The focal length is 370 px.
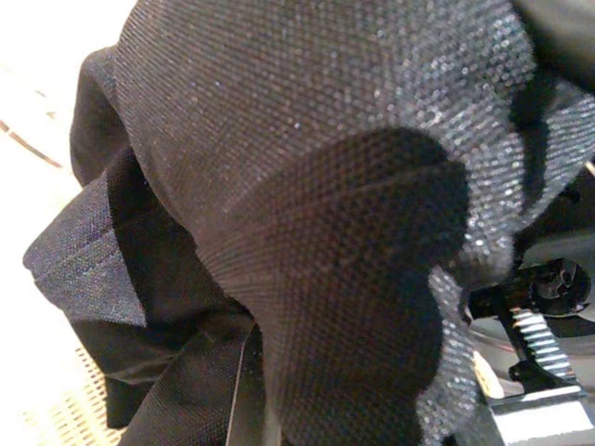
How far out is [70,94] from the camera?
256mm

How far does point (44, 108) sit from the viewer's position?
10.06 inches

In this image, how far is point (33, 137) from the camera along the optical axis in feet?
0.87

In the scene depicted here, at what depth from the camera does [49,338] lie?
0.27 metres

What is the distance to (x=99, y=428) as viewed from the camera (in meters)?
0.28

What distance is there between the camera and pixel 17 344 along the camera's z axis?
258mm

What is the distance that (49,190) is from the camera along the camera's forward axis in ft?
0.98
